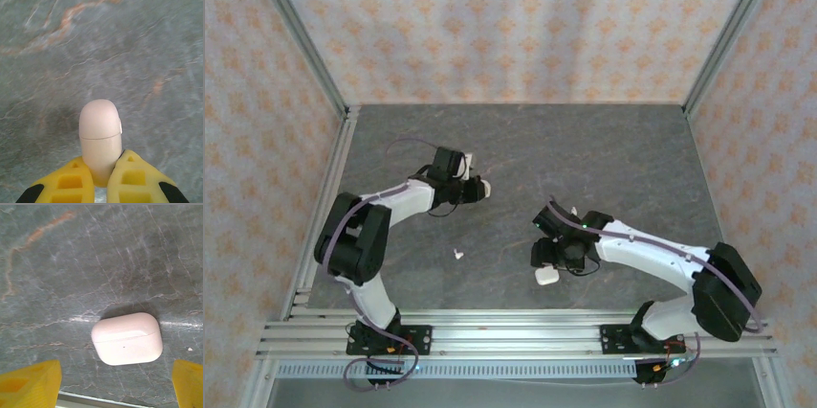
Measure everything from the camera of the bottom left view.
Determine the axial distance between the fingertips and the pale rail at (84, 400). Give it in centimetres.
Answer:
~5.9 centimetres
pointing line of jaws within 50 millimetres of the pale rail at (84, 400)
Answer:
no
